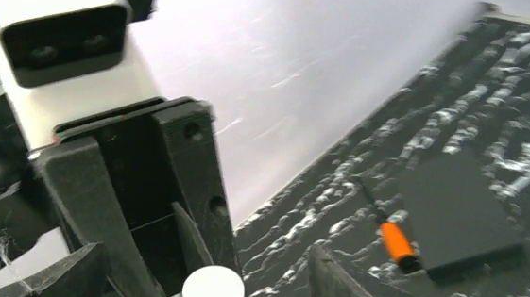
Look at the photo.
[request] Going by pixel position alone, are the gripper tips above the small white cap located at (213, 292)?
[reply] yes
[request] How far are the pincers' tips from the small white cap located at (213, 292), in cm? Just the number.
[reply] 2.4
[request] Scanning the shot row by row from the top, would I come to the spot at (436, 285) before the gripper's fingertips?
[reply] no
